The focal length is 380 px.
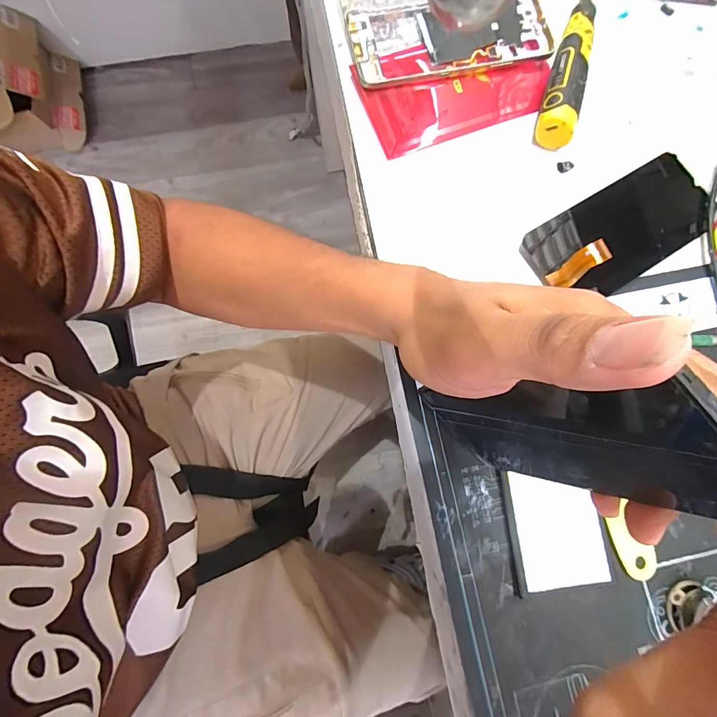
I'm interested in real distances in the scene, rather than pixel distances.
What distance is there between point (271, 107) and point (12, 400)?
51.02 inches

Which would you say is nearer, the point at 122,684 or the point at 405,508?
the point at 122,684

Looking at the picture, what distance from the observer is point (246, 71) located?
4.055 feet

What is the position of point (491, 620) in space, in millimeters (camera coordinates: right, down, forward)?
(85, 165, 240)

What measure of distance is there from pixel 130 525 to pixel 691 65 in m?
0.57

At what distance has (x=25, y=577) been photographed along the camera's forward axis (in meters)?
0.20

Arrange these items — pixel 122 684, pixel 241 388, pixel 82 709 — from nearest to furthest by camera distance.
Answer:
pixel 82 709
pixel 122 684
pixel 241 388

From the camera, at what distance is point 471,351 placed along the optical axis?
0.13m

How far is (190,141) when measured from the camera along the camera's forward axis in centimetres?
117.9

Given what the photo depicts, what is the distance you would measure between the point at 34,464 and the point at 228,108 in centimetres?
131.9

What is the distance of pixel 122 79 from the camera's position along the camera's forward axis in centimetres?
116.7

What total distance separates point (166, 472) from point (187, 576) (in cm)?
9.3

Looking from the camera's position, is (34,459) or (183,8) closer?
(34,459)

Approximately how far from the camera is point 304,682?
40.9 centimetres

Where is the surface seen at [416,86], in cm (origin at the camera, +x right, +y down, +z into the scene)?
(4.9, -22.5, 30.6)

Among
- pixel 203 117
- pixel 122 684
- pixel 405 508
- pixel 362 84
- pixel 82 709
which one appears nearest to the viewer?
pixel 82 709

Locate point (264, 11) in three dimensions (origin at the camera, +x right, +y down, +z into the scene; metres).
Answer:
(-0.273, -1.022, 1.103)

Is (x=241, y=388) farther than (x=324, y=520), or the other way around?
(x=324, y=520)

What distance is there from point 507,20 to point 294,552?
607 mm

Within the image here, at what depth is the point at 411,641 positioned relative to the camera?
0.48 metres

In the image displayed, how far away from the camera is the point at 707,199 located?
11.29 inches

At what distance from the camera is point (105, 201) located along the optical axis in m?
0.24

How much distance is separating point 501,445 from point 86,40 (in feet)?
4.69
